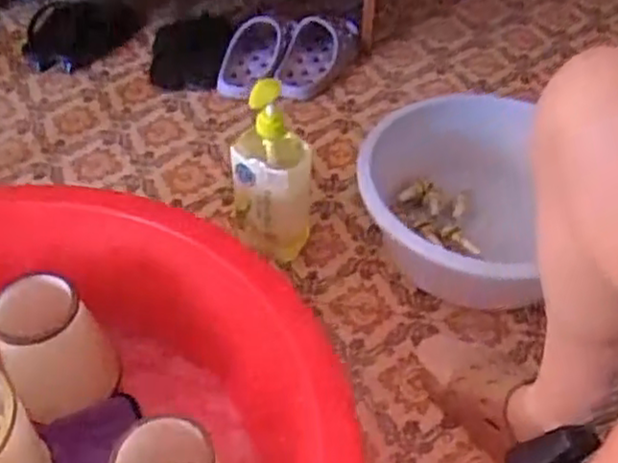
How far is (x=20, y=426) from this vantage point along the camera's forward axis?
760 millimetres

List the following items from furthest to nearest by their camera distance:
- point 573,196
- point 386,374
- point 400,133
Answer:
point 400,133 > point 386,374 > point 573,196

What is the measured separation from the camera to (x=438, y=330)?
3.052 feet

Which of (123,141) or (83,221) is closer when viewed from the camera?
(83,221)

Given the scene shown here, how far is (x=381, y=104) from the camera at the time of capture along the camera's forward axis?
1.34 meters

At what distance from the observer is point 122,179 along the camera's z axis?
3.877 feet

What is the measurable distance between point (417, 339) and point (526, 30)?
1051 millimetres

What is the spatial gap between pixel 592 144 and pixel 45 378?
0.60 m

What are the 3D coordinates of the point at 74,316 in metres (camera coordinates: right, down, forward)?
(-0.259, 0.094, 0.787)

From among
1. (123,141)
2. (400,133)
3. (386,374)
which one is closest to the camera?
(386,374)

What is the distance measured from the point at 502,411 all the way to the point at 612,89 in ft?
1.45

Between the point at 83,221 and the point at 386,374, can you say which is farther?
the point at 386,374

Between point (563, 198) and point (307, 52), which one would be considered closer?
point (563, 198)

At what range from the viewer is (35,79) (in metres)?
1.36

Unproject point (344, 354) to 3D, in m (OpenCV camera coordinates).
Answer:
(0.044, 0.156, 0.918)

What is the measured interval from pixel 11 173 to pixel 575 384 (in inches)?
36.19

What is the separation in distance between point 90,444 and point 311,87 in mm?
770

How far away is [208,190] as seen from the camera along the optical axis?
115.1cm

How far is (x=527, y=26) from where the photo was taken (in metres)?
1.72

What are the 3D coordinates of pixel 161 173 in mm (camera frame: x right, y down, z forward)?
(-245, -97, 1185)

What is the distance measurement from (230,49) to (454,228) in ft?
1.88

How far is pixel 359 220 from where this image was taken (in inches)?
42.78

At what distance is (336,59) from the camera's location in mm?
1405
